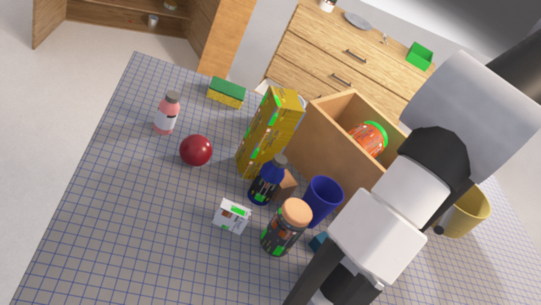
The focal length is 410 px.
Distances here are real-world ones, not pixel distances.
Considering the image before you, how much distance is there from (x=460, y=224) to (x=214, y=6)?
206.4 centimetres

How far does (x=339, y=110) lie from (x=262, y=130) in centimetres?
32.6

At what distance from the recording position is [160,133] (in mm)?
916

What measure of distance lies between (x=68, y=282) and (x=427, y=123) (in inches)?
21.98

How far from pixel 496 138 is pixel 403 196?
0.10 meters

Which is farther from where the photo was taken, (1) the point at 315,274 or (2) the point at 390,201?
(1) the point at 315,274

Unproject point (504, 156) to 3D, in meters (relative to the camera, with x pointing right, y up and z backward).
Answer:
(0.208, -0.004, -0.362)

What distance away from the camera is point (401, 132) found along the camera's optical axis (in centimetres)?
101.4

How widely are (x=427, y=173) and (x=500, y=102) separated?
89 mm

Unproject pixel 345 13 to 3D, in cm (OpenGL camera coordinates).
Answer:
(39.6, 73.5, -215.9)

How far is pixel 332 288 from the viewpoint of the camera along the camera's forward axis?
724mm

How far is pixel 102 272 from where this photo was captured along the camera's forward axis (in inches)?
25.59

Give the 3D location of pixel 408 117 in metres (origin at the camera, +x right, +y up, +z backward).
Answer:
(0.140, 0.035, -0.413)

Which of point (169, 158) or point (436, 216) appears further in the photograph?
point (169, 158)

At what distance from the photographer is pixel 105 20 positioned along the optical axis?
265.2cm

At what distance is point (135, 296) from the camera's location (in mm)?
644

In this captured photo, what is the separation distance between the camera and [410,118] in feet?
1.35

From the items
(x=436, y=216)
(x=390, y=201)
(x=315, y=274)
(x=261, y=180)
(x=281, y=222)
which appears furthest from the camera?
(x=261, y=180)

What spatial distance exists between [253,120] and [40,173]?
1237 millimetres

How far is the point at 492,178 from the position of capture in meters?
1.41

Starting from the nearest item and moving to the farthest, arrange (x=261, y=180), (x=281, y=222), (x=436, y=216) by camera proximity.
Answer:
(x=436, y=216)
(x=281, y=222)
(x=261, y=180)

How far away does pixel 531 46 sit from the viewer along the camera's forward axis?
426mm
